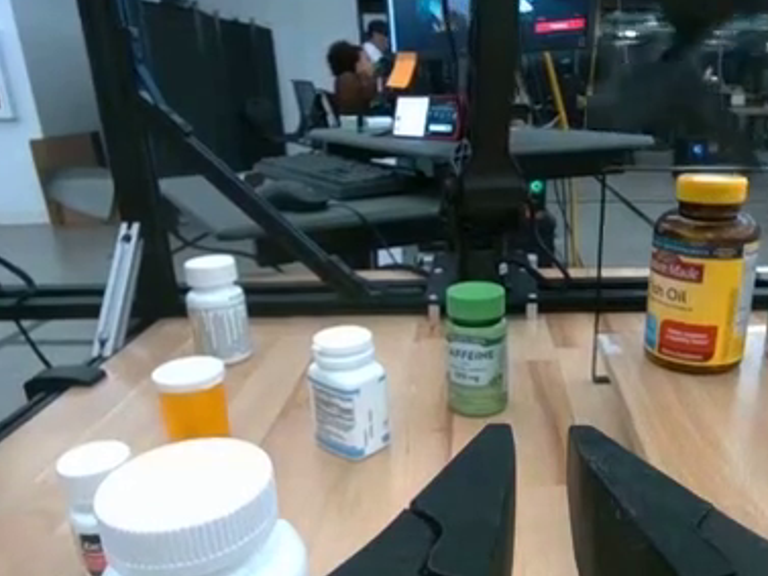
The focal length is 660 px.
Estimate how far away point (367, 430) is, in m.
0.451
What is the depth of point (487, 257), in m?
0.721
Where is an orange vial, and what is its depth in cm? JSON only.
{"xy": [188, 379], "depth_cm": 42.6}
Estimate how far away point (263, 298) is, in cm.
76.6
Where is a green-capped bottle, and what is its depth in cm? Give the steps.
Pixel: (477, 298)
Edges: (475, 281), (479, 415)
Size in the image = sqrt((479 - 475)^2 + (415 - 281)^2) = 134 px
Actual size: about 10.4 cm
Depth = focal length * actual size / size in the image = 660 * 10.4 / 134 = 51.2 cm
